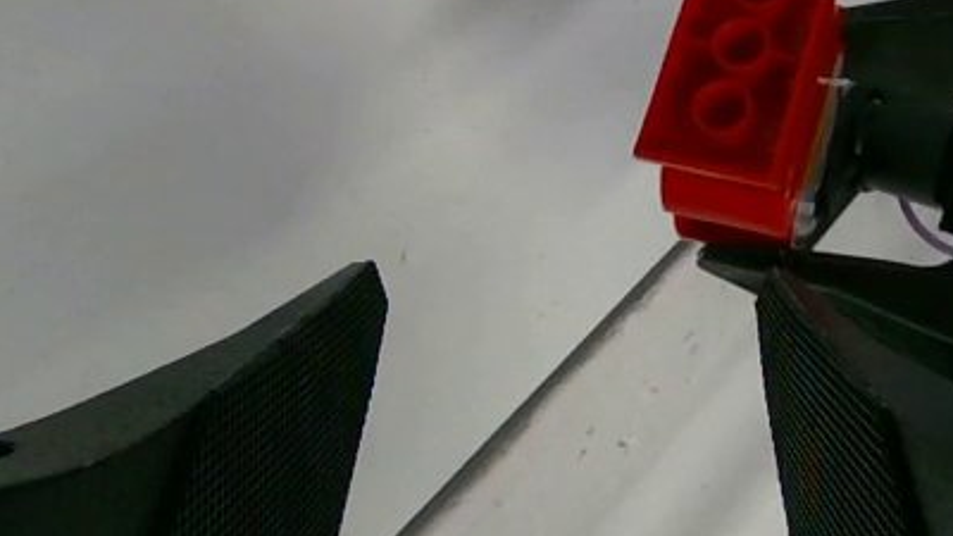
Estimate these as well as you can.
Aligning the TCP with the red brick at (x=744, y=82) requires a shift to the right.
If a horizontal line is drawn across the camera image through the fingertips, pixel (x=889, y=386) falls below it.
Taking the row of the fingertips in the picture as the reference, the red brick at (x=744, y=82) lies above it.
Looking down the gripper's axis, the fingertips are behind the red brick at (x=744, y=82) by 2.5 inches.
